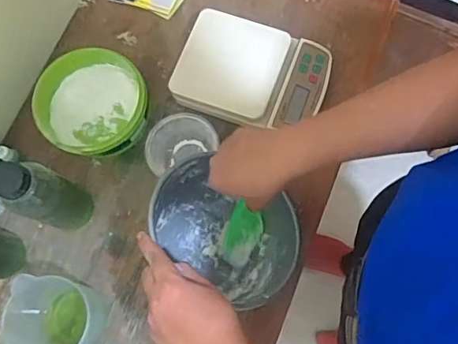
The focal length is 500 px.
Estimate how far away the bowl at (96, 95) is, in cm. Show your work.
Opposite edges: (30, 104), (148, 103)
True size ≈ 17.4 cm
Size in the image = √((148 − 30)² + (104 − 103)²) = 118 px
Distance = focal length × true size / size in the image = 500 × 17.4 / 118 = 73.7 cm
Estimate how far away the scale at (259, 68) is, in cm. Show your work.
Opposite edges: (180, 53), (323, 99)
True size ≈ 23.1 cm
Size in the image = √((323 − 180)² + (99 − 53)²) = 150 px
Distance = focal length × true size / size in the image = 500 × 23.1 / 150 = 77.0 cm
